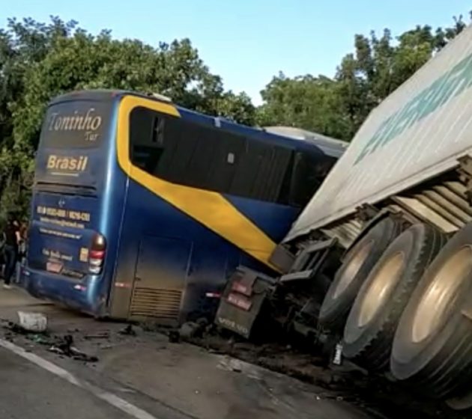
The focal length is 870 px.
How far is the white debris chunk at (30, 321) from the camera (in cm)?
1023.4
